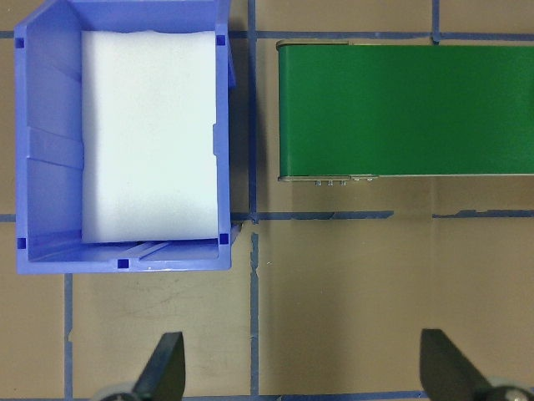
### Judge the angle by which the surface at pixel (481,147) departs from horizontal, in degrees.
2

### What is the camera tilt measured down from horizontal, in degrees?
89

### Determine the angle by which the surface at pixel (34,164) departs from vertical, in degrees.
4

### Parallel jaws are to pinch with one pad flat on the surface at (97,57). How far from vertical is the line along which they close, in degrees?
2

